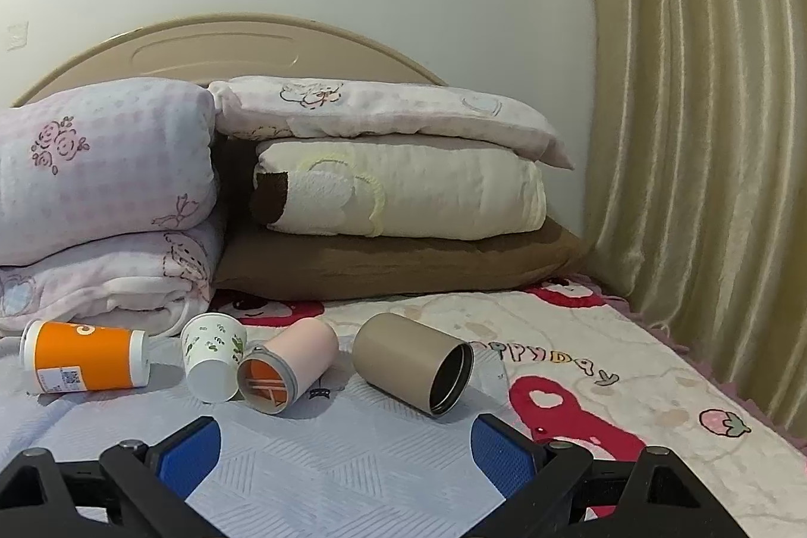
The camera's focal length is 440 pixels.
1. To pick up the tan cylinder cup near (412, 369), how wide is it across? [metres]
0.077m
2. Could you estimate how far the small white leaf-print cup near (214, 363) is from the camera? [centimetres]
40.3cm
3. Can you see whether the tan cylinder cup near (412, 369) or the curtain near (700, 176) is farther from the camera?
the curtain
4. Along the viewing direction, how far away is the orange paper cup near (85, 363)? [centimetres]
39.3cm
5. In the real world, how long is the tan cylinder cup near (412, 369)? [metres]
0.120m
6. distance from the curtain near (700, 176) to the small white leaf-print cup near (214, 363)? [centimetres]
109.0cm
